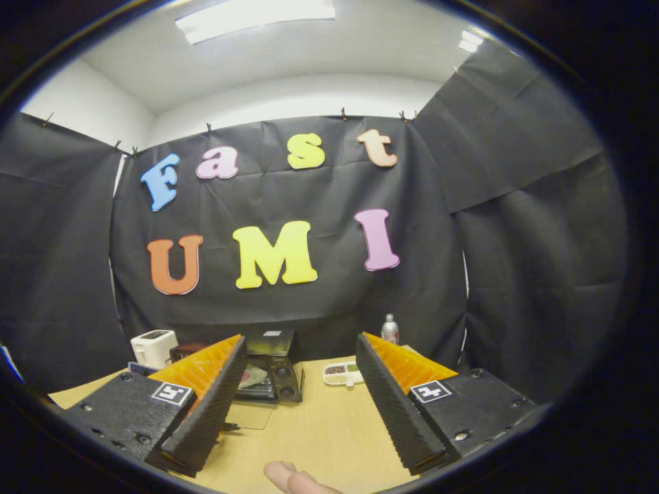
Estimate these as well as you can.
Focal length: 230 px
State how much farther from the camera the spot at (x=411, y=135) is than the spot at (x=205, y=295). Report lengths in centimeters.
Something like 27.2 centimetres.
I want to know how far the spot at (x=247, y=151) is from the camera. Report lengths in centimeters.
Around 100.6 centimetres.
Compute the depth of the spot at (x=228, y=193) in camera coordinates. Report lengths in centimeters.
The depth is 94.7 centimetres.
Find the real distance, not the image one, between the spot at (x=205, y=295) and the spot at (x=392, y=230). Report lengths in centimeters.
Straight line: 88.8 centimetres.
